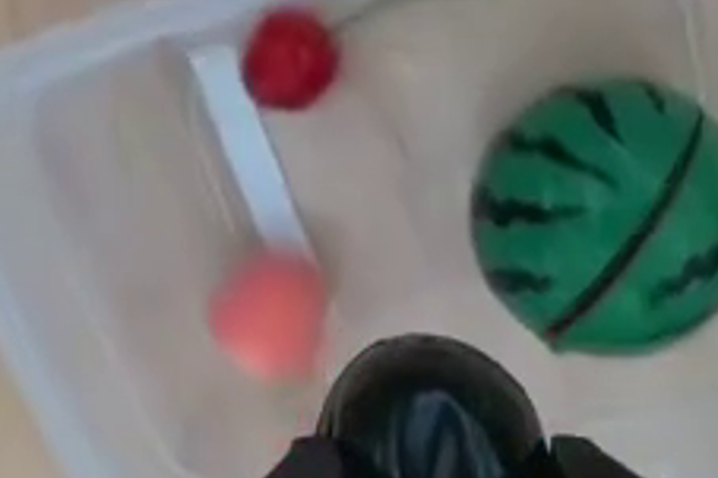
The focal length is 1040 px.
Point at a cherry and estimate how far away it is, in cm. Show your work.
Location: (286, 55)
Edge pixels: (252, 97), (323, 25)
Size in pixels = sqrt((323 - 252)**2 + (97 - 25)**2) = 101 px
Actual size ~ 2.4 cm
Distance from the camera = focal length * actual size / size in pixels = 1040 * 2.4 / 101 = 24.7 cm
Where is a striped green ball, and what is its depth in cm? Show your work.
Location: (612, 213)
Edge pixels: (613, 77), (613, 356)
Size in pixels = 356 - 77 = 279 px
Actual size ~ 5.8 cm
Distance from the camera = focal length * actual size / size in pixels = 1040 * 5.8 / 279 = 21.6 cm
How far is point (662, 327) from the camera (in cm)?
21.6
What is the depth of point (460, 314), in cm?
28.6
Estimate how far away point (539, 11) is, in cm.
24.9
